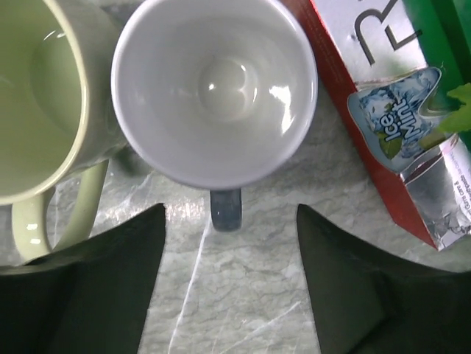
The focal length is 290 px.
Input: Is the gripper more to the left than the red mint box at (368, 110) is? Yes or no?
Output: yes
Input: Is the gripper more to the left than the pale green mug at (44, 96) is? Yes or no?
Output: no
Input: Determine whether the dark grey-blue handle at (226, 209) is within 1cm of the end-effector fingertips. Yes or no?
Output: no
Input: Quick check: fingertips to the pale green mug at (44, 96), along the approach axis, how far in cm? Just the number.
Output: 6.7
